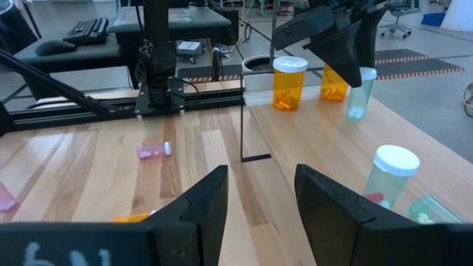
Lining my fingers up with the orange bottle @ x=290, y=83 takes a sideways move of 6 centimeters to the right.
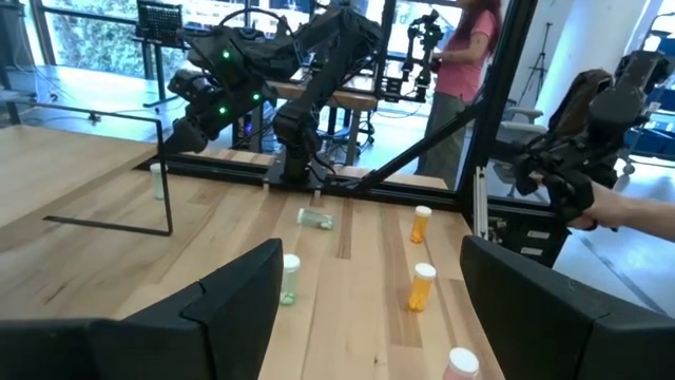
Lining my fingers up with the pink bottle @ x=462, y=363 takes a sideways move of 10 centimeters to the right.
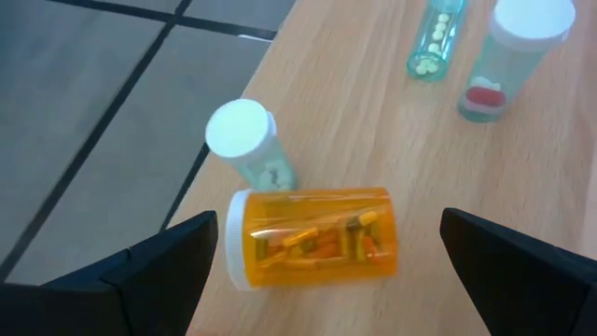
Lining my fingers up with the slim teal bottle @ x=435, y=39 takes a sideways move of 7 centimeters to the right.
